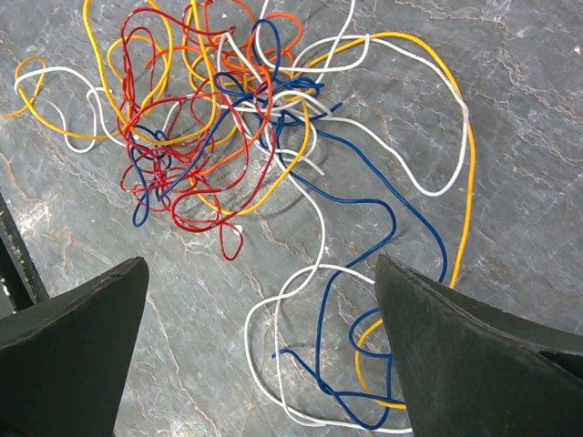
**Looking at this photo, what's the depth of the spot at 183,414 (centimetres)?**
Approximately 24.1 centimeters.

**Looking at this photo, what's the depth of the knot near 216,109 (centimetres)?**
Approximately 22.1 centimeters.

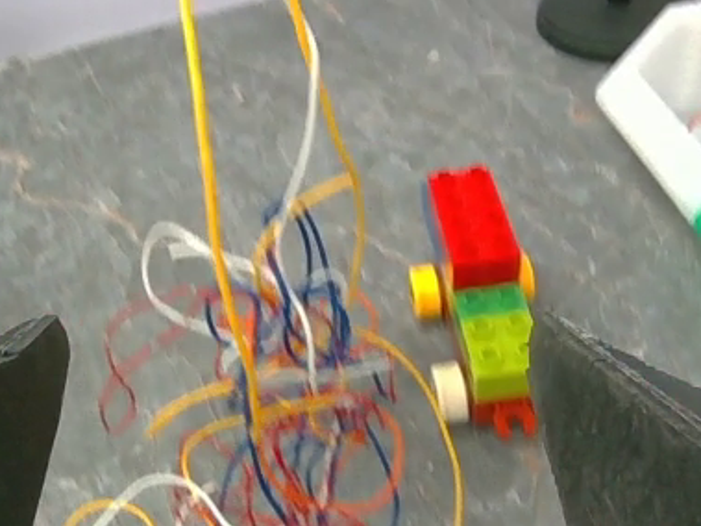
**Looking at this photo, what's the depth of the spot at 441,206 (centimetres)?**
Approximately 39.6 centimeters.

**Looking at this photo, what's the depth of the spot at 653,330 (centimetres)?**
Approximately 41.6 centimeters.

